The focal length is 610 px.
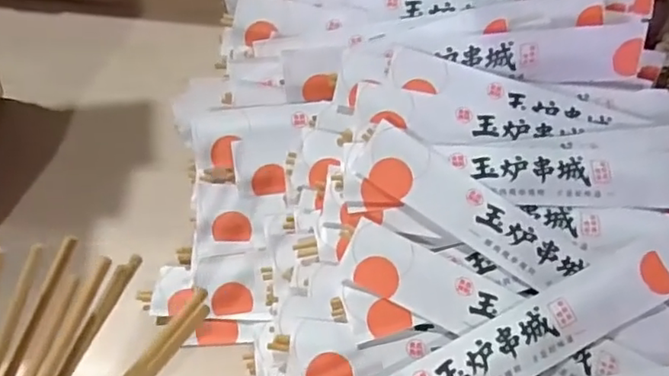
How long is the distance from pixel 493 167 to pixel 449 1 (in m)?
0.15

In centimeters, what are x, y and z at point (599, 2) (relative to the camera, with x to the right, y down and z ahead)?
(20.4, -14.3, 47.4)

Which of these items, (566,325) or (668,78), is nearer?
(566,325)

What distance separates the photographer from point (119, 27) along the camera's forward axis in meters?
0.66

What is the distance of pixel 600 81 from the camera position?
486 mm

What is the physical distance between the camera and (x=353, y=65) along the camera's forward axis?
0.47 meters

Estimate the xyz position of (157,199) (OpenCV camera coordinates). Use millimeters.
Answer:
(-154, 10, 521)

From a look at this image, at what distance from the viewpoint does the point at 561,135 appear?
467 millimetres

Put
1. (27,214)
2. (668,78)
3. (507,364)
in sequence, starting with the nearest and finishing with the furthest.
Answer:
(507,364) → (27,214) → (668,78)

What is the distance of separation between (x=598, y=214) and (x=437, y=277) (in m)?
0.13

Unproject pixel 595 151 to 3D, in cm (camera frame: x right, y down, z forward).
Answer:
(19.6, -2.8, 45.9)

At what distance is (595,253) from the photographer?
1.409 ft

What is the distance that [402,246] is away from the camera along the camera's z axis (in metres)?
0.42

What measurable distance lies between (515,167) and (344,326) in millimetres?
170

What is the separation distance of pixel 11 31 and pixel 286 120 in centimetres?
34.4

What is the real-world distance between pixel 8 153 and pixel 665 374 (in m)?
0.54

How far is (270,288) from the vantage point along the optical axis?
44.2cm

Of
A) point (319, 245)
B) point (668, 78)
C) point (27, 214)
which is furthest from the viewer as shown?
point (668, 78)

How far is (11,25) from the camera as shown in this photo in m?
0.62

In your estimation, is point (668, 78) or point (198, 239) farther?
point (668, 78)

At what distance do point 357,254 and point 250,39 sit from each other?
0.21 meters

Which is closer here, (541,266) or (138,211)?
(541,266)

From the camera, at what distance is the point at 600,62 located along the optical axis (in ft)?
1.57
